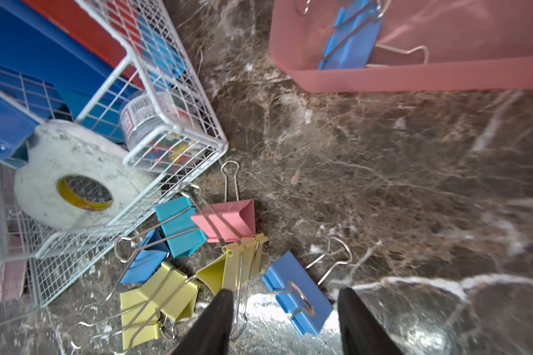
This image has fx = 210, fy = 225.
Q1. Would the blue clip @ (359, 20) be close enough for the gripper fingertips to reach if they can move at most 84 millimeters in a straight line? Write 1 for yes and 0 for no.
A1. 0

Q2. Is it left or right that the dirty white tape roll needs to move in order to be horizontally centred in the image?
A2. right

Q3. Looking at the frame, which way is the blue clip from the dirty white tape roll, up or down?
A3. up

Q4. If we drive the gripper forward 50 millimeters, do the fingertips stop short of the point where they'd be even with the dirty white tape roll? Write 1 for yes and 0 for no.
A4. 1

